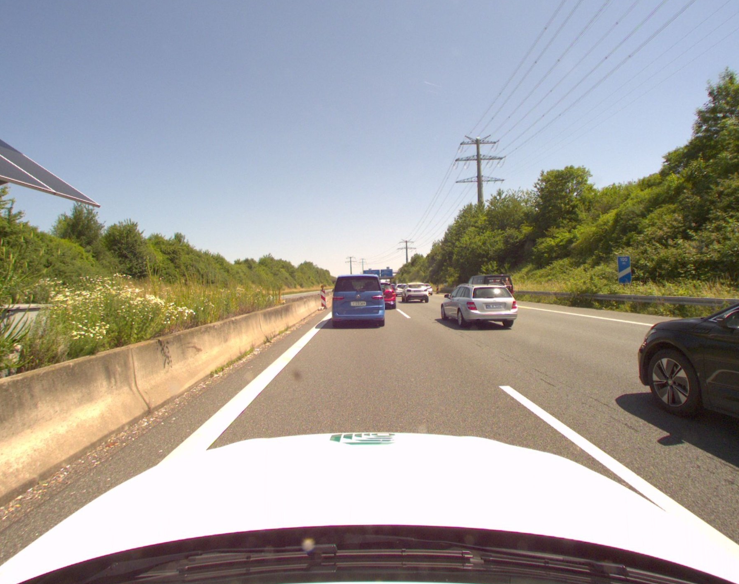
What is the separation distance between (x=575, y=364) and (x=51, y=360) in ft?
24.8

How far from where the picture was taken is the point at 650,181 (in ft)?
115

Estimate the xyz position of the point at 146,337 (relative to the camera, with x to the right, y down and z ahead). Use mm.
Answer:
(-3151, 635, 5580)

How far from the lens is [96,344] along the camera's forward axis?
427cm

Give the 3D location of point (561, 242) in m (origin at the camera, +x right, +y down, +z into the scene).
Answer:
(17.93, -4.57, 38.04)

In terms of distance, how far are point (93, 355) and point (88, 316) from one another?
0.78 m

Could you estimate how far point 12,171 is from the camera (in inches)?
152

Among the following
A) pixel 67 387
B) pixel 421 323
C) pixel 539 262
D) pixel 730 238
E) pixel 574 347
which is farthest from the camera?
pixel 539 262

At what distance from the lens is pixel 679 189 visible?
25841 mm

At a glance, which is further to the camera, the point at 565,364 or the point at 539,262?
the point at 539,262

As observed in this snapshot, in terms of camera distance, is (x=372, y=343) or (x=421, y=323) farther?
(x=421, y=323)

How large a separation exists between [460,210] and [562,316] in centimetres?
6307

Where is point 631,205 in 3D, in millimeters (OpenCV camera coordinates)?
(18855, -6166, 29457)

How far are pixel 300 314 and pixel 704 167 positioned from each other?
85.3 ft

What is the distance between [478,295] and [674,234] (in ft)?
55.6

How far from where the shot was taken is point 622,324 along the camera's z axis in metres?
13.7

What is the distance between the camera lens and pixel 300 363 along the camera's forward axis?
7774 millimetres

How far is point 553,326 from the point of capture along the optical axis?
1331 cm

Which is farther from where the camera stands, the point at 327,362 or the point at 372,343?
the point at 372,343

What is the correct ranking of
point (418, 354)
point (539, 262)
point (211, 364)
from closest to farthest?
point (211, 364)
point (418, 354)
point (539, 262)

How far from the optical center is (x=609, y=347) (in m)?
9.16

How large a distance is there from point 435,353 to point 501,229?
54546 millimetres

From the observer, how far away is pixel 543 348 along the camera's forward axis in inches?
358
